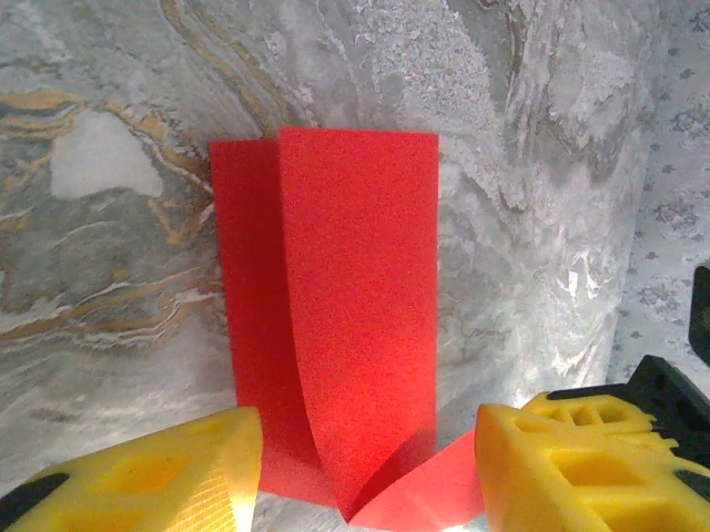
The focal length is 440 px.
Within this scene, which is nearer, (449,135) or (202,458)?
(202,458)

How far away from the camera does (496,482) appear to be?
0.080m

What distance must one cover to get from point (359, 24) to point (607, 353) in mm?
550

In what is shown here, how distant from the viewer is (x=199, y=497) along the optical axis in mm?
61

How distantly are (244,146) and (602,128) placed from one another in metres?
0.347

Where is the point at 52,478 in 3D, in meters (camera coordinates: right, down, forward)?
(-0.046, 0.031, 0.064)

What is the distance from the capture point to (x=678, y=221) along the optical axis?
56.3 cm

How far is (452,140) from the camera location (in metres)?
0.186

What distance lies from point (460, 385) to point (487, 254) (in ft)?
0.240

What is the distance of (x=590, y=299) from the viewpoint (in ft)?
1.403

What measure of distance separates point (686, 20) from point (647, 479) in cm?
67.0

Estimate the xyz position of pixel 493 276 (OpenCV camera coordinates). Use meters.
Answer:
(0.074, 0.005, 0.243)

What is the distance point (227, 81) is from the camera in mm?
106

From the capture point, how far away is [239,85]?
0.109 meters

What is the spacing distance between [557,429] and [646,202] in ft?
2.056

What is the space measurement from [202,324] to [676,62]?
0.664 metres

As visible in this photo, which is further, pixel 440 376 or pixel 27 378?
pixel 440 376

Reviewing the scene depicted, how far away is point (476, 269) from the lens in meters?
0.227

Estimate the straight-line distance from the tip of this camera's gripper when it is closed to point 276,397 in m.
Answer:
0.032

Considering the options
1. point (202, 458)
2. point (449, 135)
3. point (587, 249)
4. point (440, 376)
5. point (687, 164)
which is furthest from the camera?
point (687, 164)

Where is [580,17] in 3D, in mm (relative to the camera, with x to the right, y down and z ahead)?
(138, -156, 269)

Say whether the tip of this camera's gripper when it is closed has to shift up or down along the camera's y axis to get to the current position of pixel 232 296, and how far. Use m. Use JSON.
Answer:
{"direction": "up", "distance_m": 0.027}

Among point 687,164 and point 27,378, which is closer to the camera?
point 27,378

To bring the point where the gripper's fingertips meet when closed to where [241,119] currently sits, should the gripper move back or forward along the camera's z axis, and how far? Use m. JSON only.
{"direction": "forward", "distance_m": 0.018}

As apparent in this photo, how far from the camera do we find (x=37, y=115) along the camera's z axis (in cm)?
8.0

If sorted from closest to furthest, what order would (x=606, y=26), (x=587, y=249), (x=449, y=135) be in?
(x=449, y=135) → (x=606, y=26) → (x=587, y=249)

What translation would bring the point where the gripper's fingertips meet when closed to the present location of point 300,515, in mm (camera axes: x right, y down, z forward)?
(-23, 56, 65)
